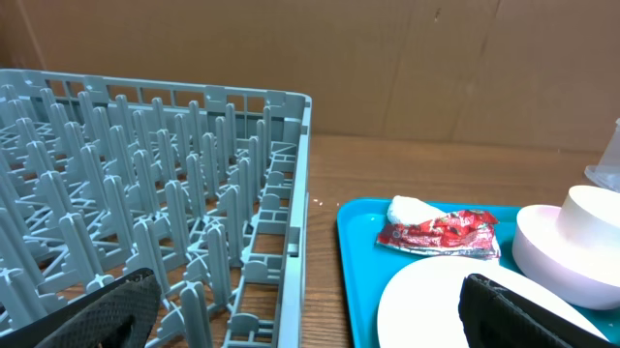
Operator: If the gripper stays where it is, which is closer to its fingertips, the white bowl at (569, 269) or the teal tray at (373, 262)?
Robot: teal tray
Operator: Should the plate at (418, 319) go left or right, in this view, to end up in line with the gripper?
Robot: left
Operator: with the plate at (418, 319) as reference, is the teal tray at (373, 262) up or down in the image
Robot: up
